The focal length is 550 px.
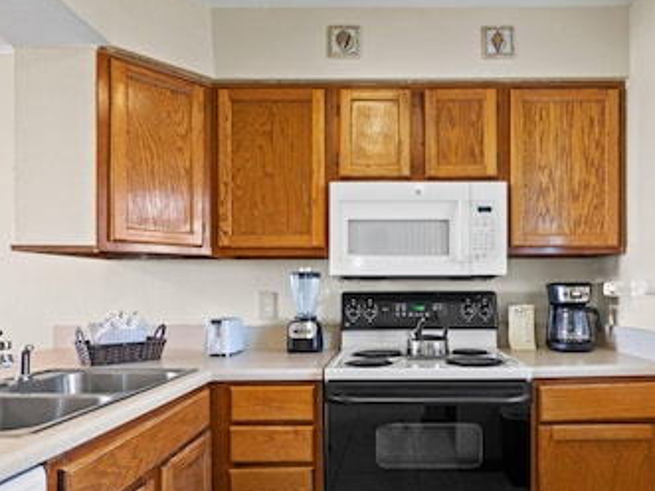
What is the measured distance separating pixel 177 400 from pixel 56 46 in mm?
1443

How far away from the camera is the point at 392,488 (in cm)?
194

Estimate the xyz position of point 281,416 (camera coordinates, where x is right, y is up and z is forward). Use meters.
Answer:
(-0.16, -0.65, 2.05)

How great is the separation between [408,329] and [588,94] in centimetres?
133

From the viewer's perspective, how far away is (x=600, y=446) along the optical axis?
6.27ft

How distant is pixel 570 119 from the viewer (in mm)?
2398

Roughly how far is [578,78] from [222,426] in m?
2.09

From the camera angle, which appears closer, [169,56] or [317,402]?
[317,402]

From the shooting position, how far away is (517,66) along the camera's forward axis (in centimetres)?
243

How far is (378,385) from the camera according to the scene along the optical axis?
6.52 feet

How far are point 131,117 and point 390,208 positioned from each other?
3.62 ft

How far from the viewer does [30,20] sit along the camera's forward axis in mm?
2136

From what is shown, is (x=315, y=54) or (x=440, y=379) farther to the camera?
(x=315, y=54)

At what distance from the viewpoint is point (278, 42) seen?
2.56m

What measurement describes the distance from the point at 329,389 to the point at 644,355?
1283 mm

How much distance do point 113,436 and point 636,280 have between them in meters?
2.02

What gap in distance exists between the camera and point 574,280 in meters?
2.59

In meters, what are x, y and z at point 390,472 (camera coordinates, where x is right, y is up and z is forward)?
(0.24, -0.83, 1.94)

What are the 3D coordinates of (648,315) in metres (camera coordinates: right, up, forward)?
(1.28, -0.28, 2.05)

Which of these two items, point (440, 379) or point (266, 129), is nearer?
point (440, 379)

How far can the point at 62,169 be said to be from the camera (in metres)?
2.27
